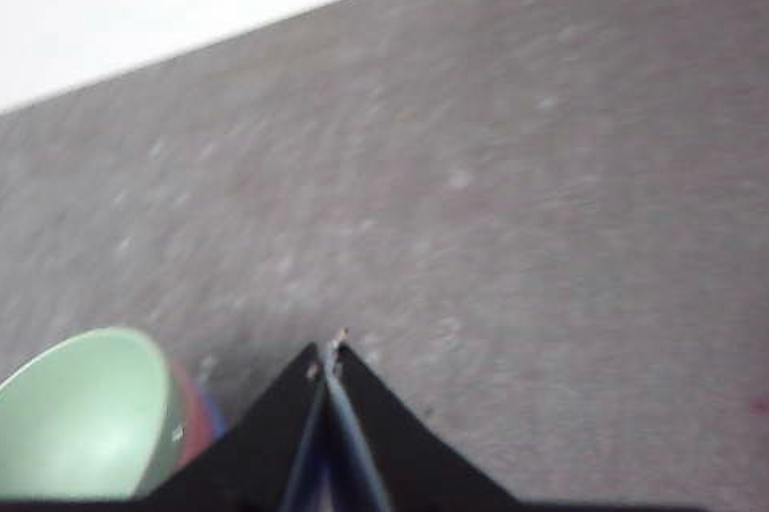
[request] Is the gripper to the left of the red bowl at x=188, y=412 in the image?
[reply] no
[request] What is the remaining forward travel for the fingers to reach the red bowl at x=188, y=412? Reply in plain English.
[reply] Looking down the gripper's axis, the fingertips are behind the red bowl at x=188, y=412 by 16.9 cm.
